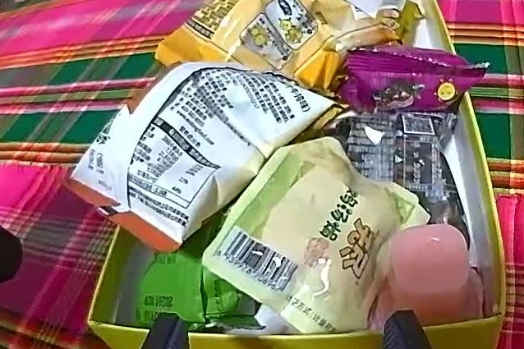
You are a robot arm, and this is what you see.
(1) If x-coordinates increased from the right edge toward the left edge, would the pale green packet located at column 300, row 241 have a higher x-coordinate than the purple packet located at column 387, row 77?
Solution: Yes.
(2) Bucketing x into two bins where bin 0 is the left half, which does the purple packet located at column 387, row 77 fall in, column 0 or column 1?
Solution: Column 1.
(3) Wedging a spacer between the white packet located at column 167, row 163 and the pale green packet located at column 300, row 241, should it be placed just right or left of the white packet located at column 167, row 163 in the image?
Solution: Right.
